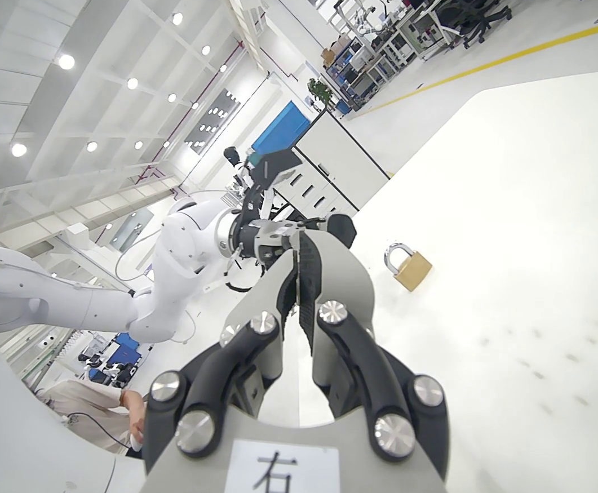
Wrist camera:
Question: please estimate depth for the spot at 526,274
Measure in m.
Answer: 0.243 metres

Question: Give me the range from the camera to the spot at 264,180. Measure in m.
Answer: 0.320 metres

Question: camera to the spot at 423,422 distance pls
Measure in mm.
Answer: 63 millimetres

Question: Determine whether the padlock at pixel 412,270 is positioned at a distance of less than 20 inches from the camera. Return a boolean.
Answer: true

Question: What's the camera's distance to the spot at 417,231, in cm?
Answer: 42.4 centimetres

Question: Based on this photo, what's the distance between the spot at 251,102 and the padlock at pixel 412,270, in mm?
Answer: 6022 millimetres

